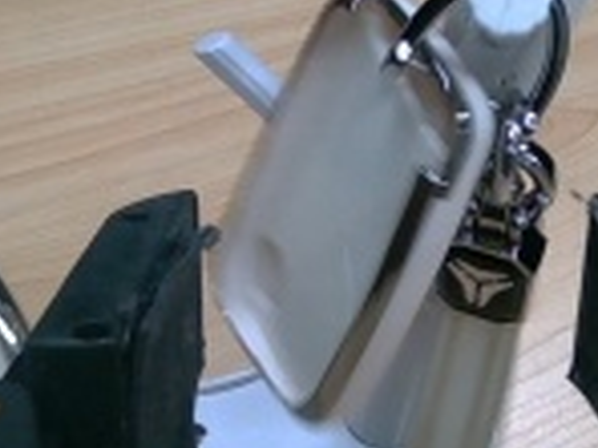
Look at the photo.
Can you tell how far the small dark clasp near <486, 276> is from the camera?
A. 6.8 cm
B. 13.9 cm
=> B
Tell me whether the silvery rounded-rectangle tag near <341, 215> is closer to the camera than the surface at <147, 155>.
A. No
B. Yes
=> B
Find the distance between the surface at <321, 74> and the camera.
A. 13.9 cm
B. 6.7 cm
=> A
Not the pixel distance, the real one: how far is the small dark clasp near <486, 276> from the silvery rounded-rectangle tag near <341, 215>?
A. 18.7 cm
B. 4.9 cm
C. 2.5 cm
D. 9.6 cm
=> C
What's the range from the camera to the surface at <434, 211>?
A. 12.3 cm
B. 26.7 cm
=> A
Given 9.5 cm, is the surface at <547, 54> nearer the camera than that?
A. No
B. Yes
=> A
